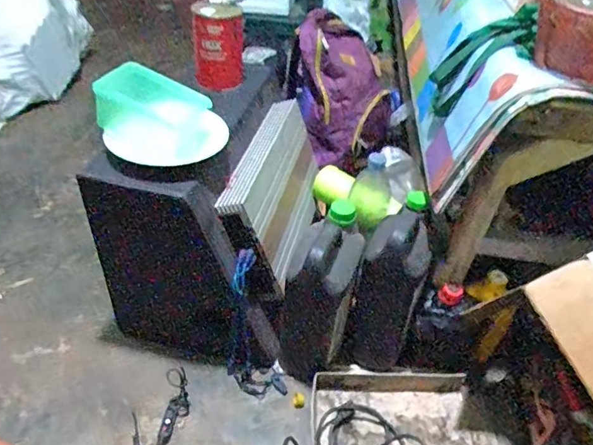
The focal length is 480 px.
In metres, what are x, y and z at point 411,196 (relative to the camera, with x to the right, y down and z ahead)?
(0.220, -0.049, 0.915)

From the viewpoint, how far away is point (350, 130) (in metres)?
1.37

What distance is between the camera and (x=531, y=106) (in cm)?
65.5

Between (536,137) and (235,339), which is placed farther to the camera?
(235,339)

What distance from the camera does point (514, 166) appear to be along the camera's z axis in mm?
741

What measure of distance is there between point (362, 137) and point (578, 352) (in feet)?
2.55

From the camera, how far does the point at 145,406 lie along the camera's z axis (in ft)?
2.88

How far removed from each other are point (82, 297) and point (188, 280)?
314 mm

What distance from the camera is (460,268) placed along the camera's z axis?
91.0 cm

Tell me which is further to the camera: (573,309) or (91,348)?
(91,348)

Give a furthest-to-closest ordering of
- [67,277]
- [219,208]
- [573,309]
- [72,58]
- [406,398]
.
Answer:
[72,58]
[67,277]
[406,398]
[219,208]
[573,309]

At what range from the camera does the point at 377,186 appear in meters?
0.93

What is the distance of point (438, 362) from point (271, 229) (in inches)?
16.69

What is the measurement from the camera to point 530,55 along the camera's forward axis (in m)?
0.76

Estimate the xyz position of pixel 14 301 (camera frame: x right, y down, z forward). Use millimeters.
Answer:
(-638, 180, 1074)

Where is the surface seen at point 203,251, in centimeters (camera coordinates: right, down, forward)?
(-17.2, 5.5, 88.0)

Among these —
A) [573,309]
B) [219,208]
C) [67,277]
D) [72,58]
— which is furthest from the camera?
[72,58]

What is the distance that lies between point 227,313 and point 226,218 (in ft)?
0.72

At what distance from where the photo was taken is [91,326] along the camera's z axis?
1.01 metres

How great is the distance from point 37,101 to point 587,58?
1.78 m

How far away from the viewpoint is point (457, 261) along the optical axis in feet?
2.94

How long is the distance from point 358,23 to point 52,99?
1.19 meters
